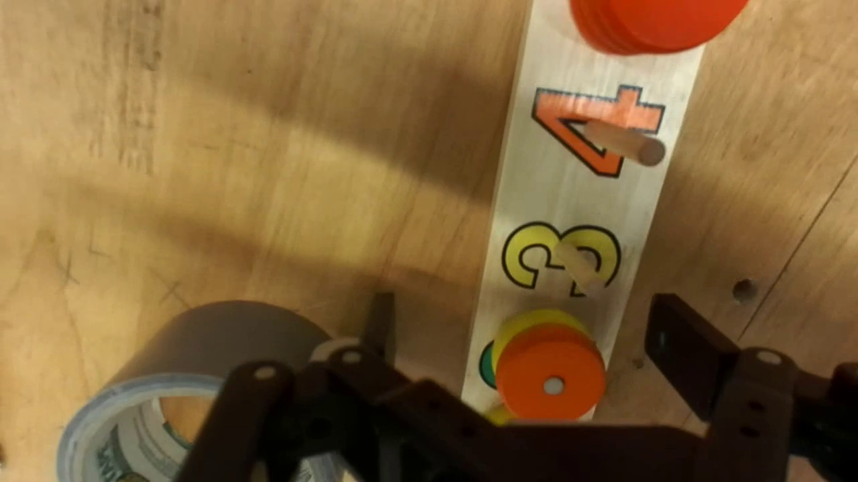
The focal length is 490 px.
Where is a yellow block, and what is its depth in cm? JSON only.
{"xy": [537, 318], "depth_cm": 17.3}
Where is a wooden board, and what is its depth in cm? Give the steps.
Pixel: (569, 194)
Edge pixels: (495, 198), (646, 237)
Apparent size = √((646 − 495)² + (237 − 198)²) = 156 px
Physical size ≈ 5.5 cm
Depth = focal length × physical size ÷ apparent size = 490 × 5.5 ÷ 156 = 17.3 cm
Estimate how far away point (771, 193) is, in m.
0.175
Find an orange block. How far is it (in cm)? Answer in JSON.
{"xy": [550, 372], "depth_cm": 16.4}
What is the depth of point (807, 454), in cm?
11.5
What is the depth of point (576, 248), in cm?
17.2
